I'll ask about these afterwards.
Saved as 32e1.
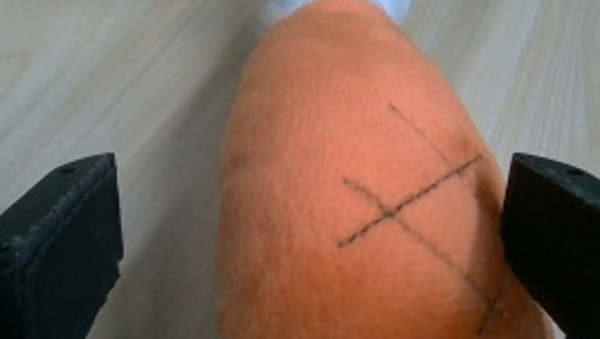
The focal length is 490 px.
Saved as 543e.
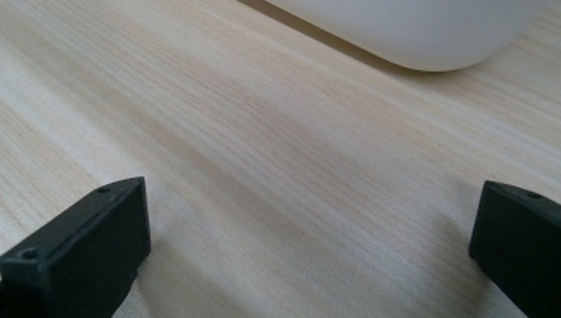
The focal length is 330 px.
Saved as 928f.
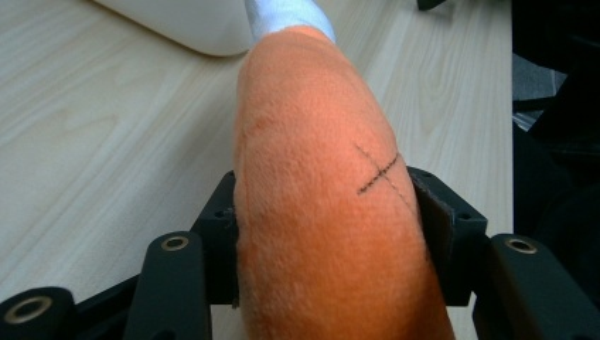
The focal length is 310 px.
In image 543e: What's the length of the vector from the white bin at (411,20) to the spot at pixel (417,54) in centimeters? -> 1.3
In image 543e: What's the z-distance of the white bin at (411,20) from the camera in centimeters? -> 10.6
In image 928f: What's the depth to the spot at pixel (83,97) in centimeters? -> 16.2
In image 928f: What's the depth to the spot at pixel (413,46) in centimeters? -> 26.3
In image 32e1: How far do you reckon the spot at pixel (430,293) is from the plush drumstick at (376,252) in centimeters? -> 1.0
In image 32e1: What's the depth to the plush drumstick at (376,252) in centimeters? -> 7.9
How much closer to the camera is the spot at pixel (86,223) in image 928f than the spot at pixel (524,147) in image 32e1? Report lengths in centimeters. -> 3.8
